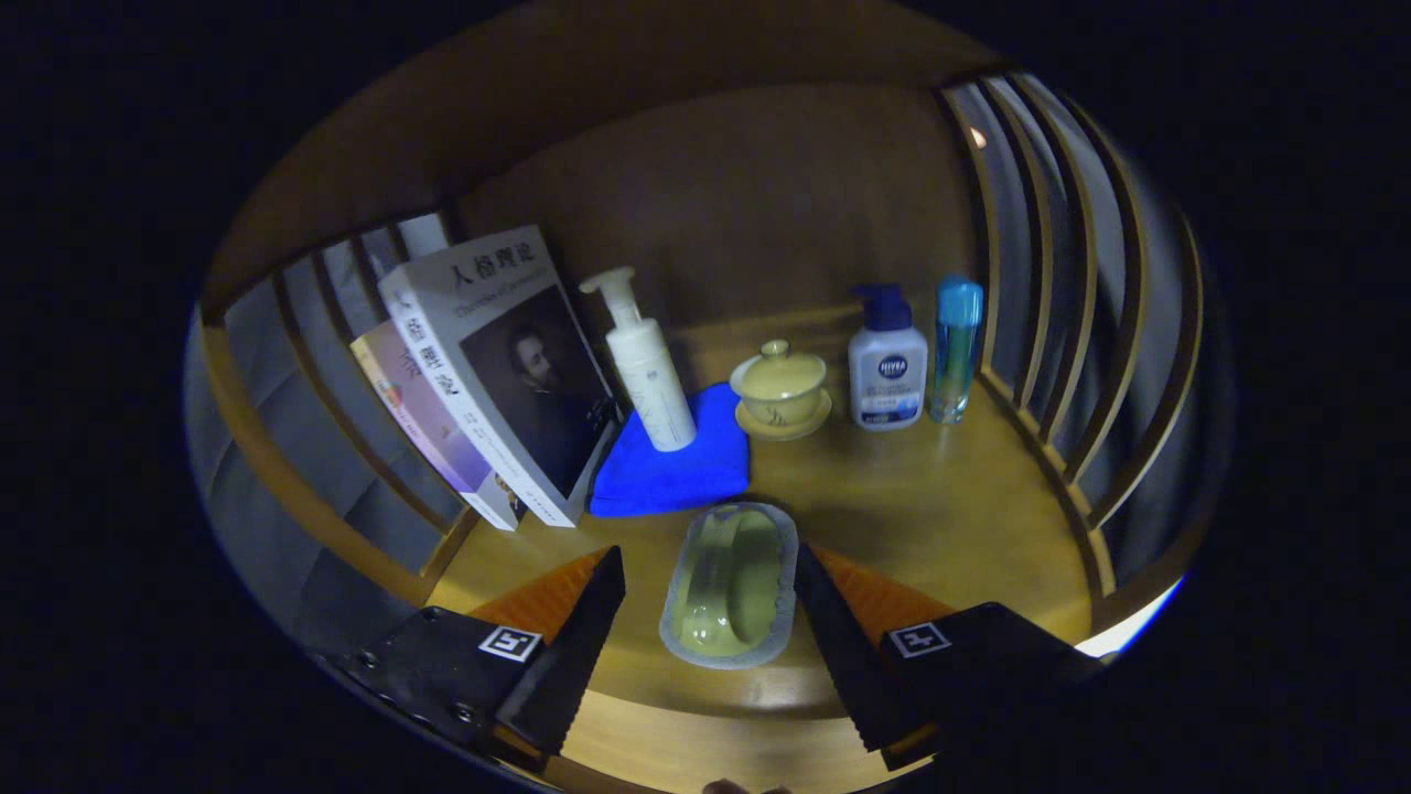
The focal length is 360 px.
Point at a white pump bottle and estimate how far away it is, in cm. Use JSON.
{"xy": [652, 369], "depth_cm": 26.4}
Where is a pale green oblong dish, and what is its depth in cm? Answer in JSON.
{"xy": [730, 586], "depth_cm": 15.0}
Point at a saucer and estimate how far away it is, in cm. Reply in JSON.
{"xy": [788, 431], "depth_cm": 28.7}
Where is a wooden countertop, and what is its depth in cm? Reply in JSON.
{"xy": [937, 518], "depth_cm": 19.5}
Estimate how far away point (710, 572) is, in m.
0.158
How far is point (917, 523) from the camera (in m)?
0.198
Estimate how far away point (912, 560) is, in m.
0.177
